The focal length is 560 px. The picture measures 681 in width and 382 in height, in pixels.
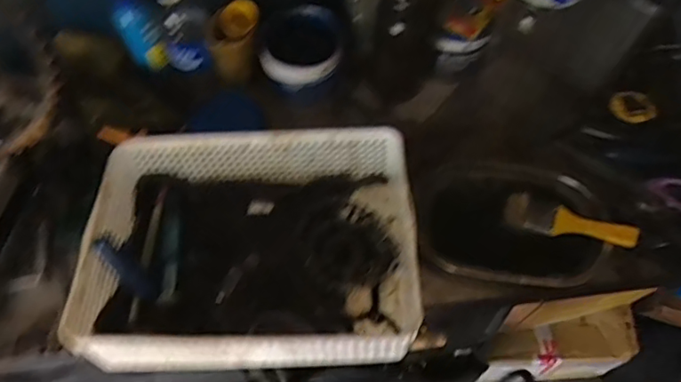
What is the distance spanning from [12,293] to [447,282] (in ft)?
1.582

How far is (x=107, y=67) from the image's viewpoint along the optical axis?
0.721 meters

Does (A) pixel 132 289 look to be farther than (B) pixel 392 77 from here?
No

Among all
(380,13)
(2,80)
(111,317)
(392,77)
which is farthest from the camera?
(392,77)

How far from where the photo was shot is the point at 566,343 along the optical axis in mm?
985

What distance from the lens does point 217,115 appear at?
0.750 m

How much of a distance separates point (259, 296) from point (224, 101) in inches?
11.20

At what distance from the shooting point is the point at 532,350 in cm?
100.4

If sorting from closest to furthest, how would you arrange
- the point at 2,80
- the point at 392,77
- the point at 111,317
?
the point at 2,80 → the point at 111,317 → the point at 392,77

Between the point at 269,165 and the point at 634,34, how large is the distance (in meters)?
0.481

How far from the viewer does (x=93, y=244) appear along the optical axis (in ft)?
1.838

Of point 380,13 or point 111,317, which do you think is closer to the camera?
point 111,317

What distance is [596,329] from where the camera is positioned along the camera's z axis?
99.9 cm

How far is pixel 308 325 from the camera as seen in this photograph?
571mm

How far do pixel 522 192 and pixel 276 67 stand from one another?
1.100 feet

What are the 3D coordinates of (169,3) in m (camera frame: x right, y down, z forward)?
(-0.202, -0.222, 0.663)

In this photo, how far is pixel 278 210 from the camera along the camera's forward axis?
2.179 feet

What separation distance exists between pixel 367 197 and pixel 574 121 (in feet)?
0.977

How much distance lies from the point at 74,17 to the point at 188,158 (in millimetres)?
230

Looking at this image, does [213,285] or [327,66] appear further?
[327,66]

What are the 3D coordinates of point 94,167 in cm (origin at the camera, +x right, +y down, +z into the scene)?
(-30.3, -2.9, 69.4)

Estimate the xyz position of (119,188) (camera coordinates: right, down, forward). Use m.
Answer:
(-0.247, -0.002, 0.628)

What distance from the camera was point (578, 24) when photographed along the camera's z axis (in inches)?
27.87
